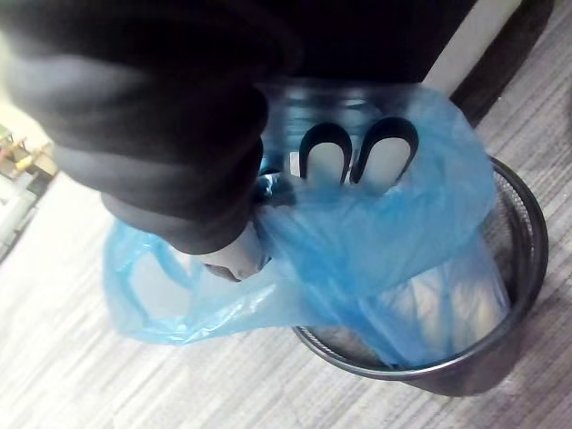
Find which of the spot at (x=365, y=91) and the spot at (x=88, y=414) lies farther from the camera. Reply in plain English.
The spot at (x=88, y=414) is deeper.
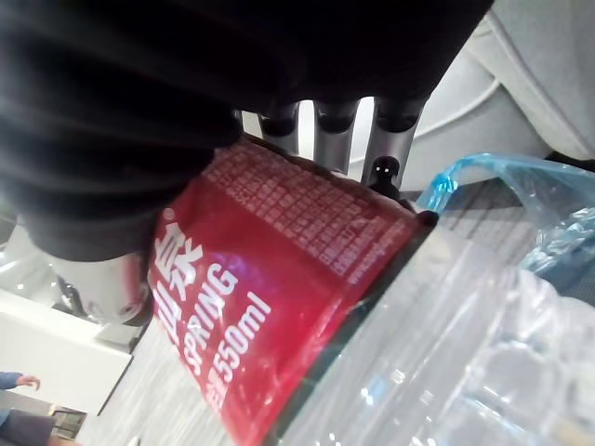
Find which of the spot at (x=209, y=235) and the spot at (x=511, y=111) lies farther from the camera. Reply in plain English.
The spot at (x=511, y=111) is deeper.
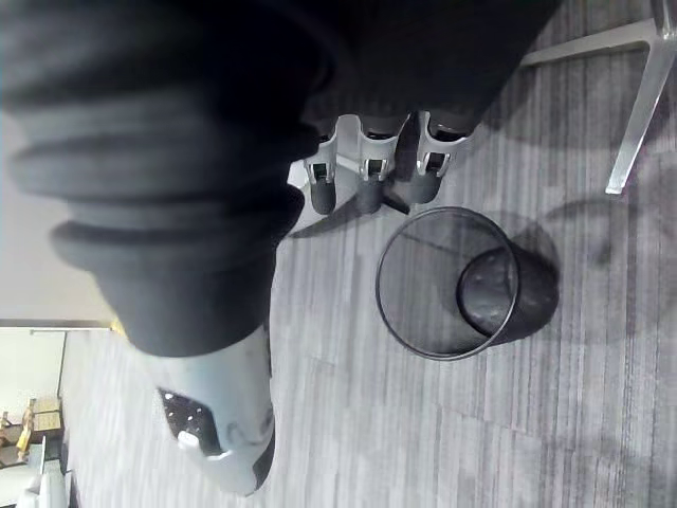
Find which of the spot at (x=166, y=466) and the spot at (x=487, y=325) lies farther from the camera. Reply in plain English.
The spot at (x=166, y=466) is deeper.
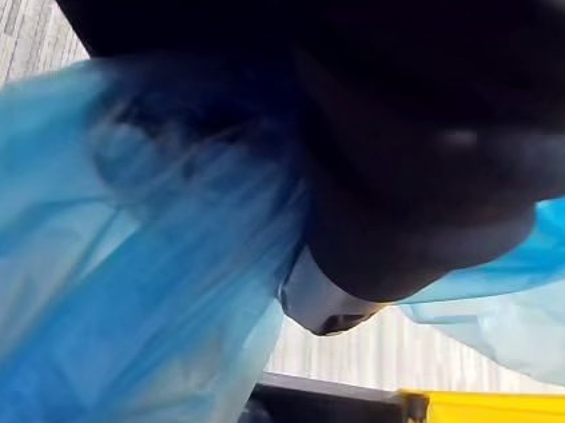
Find which of the spot at (x=346, y=140) and the spot at (x=297, y=132) lies farther from the camera. Reply in plain English.
The spot at (x=297, y=132) is deeper.
